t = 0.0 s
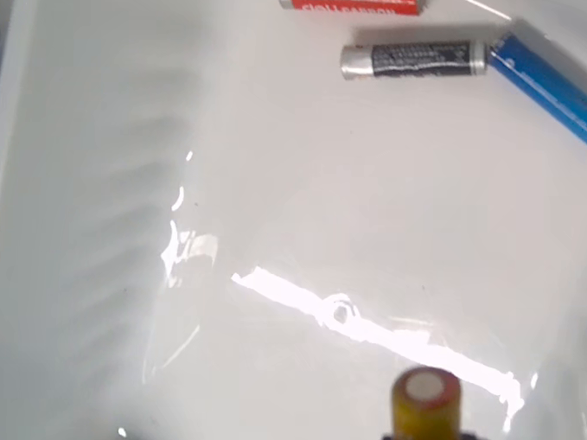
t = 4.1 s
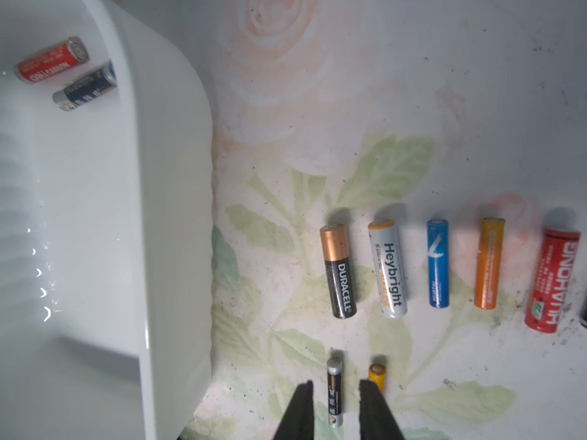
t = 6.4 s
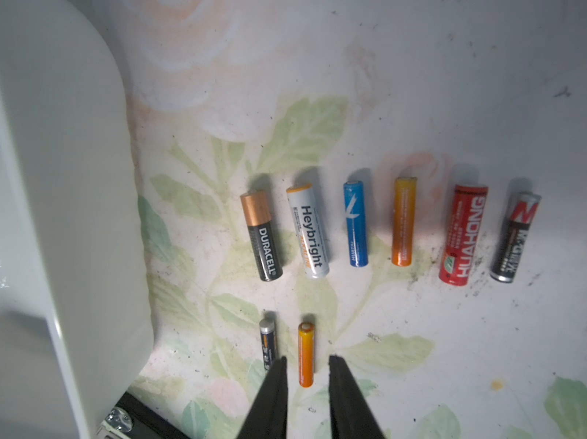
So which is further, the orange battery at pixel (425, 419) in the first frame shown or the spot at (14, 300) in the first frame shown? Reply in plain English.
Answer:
The spot at (14, 300) in the first frame shown, by depth.
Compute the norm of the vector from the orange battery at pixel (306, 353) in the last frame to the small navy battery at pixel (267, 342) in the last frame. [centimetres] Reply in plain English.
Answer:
About 2.6 centimeters, straight-line.
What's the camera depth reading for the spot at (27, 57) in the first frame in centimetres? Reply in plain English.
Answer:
It's roughly 13.9 centimeters from the lens.
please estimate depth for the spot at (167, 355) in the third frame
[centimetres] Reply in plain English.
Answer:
Maybe 19.2 centimeters.
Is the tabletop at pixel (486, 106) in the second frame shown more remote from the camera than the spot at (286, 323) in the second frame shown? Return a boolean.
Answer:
False
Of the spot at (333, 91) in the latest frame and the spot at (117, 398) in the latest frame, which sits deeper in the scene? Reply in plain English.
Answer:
The spot at (117, 398) in the latest frame.
